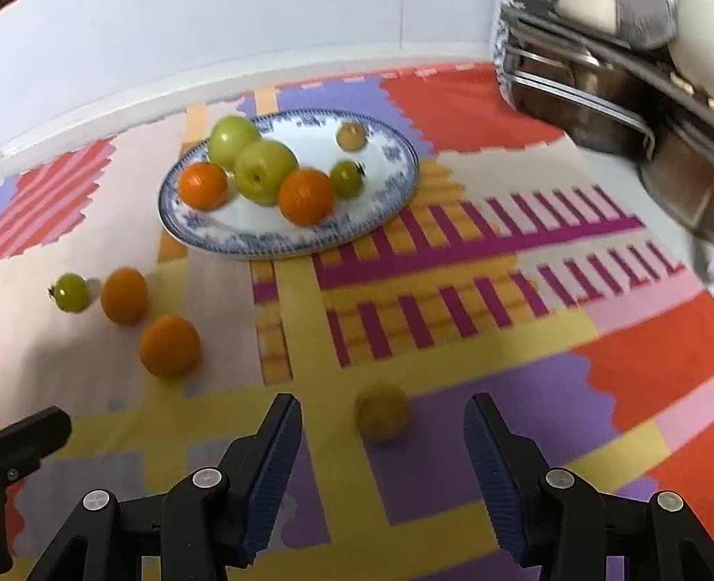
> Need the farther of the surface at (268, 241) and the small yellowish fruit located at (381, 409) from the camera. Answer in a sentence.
That's the surface at (268, 241).
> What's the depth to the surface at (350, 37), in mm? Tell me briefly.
Looks like 424 millimeters.
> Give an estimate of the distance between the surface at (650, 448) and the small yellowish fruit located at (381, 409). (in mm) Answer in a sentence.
I get 149 millimeters.
